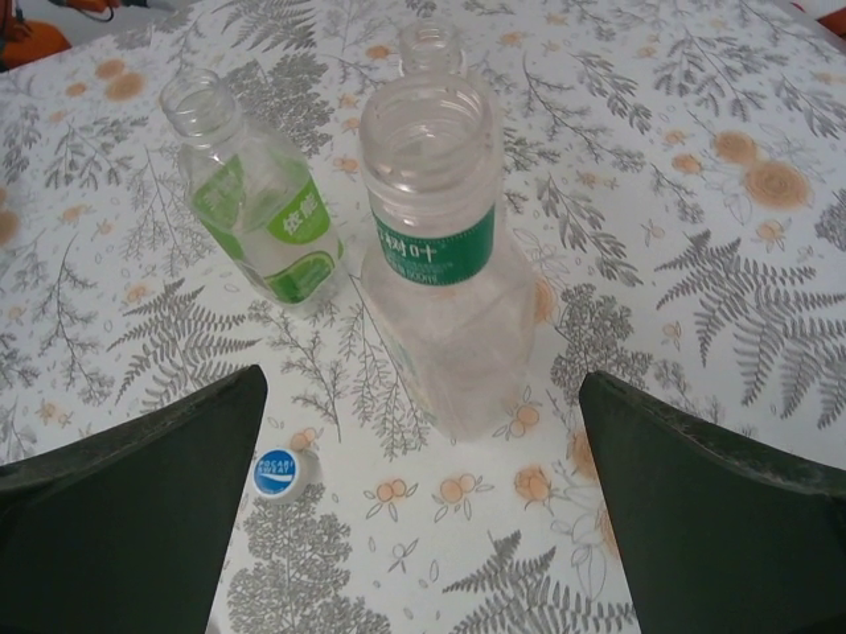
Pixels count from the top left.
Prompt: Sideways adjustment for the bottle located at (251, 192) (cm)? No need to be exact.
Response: 8 to the left

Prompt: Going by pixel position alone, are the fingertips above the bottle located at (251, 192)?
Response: no

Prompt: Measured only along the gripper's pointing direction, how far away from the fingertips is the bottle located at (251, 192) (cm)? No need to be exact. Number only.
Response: 13

